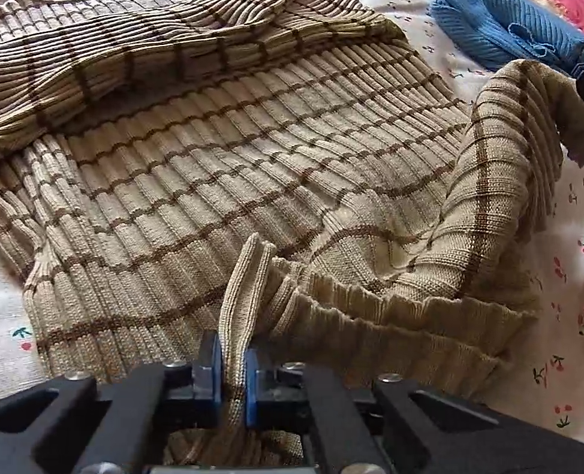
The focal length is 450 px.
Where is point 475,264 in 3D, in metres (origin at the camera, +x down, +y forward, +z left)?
(0.011, 0.170, -0.074)

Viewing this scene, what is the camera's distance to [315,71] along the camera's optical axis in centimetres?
30.1

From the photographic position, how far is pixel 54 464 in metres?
0.061

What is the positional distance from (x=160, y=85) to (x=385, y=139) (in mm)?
144

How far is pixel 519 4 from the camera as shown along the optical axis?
1.204ft

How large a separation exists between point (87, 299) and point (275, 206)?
0.097 meters

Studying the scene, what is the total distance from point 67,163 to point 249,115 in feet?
0.368

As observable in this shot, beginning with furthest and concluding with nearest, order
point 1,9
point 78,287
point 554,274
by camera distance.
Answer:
point 1,9, point 554,274, point 78,287

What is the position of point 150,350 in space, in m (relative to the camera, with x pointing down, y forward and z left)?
(0.041, 0.150, 0.050)

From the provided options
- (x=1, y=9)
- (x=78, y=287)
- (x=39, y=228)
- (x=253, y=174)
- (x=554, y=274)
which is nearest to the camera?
(x=78, y=287)

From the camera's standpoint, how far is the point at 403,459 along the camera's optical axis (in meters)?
0.073

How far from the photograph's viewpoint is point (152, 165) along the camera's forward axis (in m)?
0.224

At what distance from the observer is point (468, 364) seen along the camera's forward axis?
0.165 meters

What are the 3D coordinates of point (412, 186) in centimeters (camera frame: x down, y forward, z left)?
(-2.7, 23.7, -6.6)

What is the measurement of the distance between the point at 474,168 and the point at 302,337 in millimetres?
103

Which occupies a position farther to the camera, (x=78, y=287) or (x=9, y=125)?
(x=9, y=125)

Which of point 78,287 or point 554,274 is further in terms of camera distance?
point 554,274

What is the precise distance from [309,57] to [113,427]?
11.71 inches

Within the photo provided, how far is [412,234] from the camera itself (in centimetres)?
22.0

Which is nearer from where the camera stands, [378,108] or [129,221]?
[129,221]

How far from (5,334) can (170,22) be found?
9.11 inches

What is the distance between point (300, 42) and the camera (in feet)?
1.014

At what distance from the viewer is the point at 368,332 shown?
159 millimetres
